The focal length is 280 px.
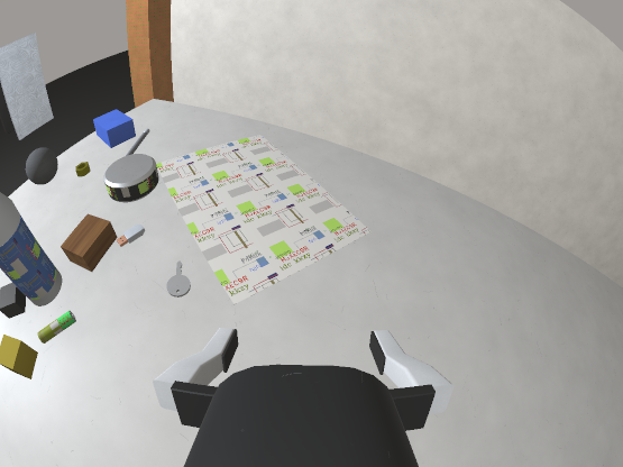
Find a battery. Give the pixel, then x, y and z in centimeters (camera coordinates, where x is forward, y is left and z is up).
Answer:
(56, 327), at (19.5, 26.4, -9.6)

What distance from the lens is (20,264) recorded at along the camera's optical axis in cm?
17.1

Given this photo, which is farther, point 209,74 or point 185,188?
point 209,74

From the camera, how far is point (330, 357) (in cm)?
25.5

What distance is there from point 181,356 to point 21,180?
2.032 metres

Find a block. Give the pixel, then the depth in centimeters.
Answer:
(89, 241), 25.5 centimeters

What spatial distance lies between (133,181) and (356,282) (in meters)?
0.323

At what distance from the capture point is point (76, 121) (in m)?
1.651

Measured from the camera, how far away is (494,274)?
37.3cm

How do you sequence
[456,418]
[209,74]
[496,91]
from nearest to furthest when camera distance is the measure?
1. [456,418]
2. [496,91]
3. [209,74]

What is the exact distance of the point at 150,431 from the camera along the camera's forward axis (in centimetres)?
17.2

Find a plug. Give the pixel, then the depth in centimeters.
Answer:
[131, 235], 29.8 centimeters

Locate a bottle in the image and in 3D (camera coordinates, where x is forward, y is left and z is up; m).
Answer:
[9,239], at (0.153, 0.280, -0.003)

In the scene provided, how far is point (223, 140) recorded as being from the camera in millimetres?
489

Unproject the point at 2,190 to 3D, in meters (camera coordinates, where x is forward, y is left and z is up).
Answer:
(1.023, 2.021, 0.306)

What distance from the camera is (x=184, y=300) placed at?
26.8cm

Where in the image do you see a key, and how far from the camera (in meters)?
[179, 283], 0.276 meters

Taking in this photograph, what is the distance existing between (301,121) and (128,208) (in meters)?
0.441

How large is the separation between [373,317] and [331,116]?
47.0cm

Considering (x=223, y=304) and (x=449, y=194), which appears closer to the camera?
(x=223, y=304)

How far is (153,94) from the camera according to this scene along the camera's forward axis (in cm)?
125.7

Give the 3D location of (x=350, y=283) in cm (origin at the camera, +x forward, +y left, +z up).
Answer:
(32.0, -4.6, -5.8)
